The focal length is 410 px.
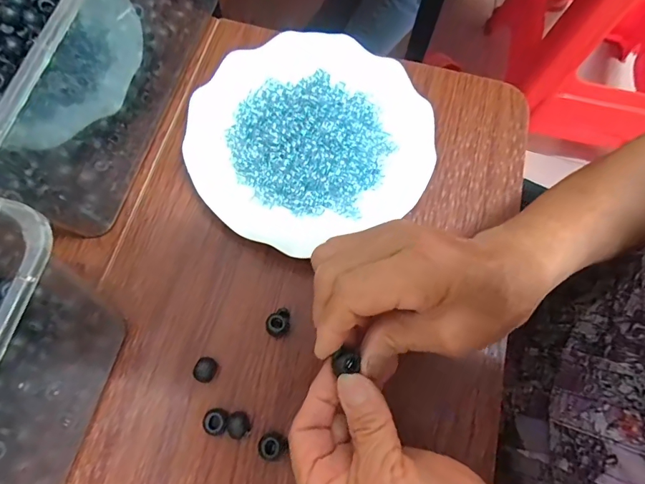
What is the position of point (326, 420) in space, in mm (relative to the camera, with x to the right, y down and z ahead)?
(2, 94, 219)

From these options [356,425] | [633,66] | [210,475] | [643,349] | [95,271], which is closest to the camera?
[356,425]

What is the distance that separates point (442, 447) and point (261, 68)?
0.311 meters

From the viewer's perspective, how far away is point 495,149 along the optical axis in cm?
34.4

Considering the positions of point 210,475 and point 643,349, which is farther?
point 210,475

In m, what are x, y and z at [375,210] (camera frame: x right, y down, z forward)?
(0.038, -0.023, 0.300)

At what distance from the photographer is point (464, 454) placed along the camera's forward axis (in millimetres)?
266

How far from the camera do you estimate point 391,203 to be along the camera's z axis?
0.299m

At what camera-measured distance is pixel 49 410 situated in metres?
0.243

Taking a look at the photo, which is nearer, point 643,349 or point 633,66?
point 643,349

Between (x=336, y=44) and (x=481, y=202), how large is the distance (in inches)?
6.84

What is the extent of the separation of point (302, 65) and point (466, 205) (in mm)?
174

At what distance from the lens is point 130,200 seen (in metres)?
0.317

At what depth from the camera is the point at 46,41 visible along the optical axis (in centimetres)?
18.4

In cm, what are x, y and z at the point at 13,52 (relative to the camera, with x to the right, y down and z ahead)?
(-24.2, -14.8, 32.4)

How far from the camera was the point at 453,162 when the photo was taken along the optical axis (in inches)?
13.38

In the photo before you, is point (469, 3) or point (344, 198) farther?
point (469, 3)

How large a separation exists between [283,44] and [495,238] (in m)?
0.234

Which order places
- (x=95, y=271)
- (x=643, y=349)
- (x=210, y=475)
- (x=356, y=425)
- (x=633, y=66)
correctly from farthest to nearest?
(x=633, y=66), (x=95, y=271), (x=210, y=475), (x=643, y=349), (x=356, y=425)

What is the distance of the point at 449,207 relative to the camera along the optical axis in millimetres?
324

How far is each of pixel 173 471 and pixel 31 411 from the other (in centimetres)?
9.0

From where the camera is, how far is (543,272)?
0.213 meters

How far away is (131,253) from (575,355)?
0.323 metres
